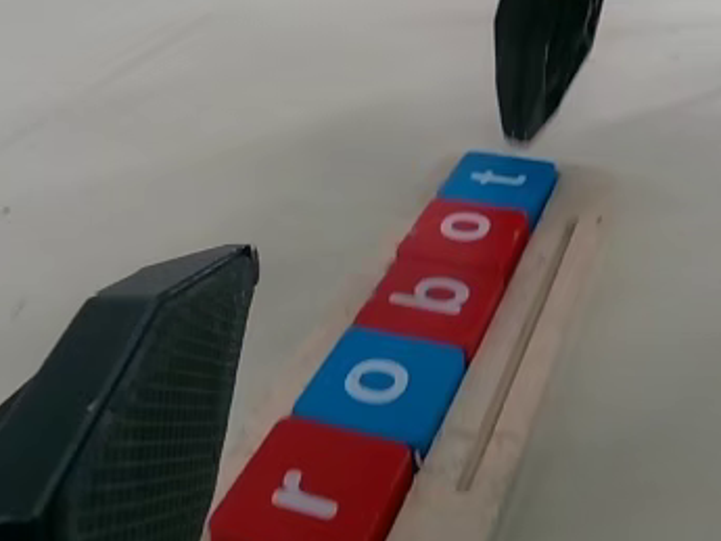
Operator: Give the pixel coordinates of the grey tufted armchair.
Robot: No grey tufted armchair in this image.
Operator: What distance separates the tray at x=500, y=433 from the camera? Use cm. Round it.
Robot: ~19 centimetres.
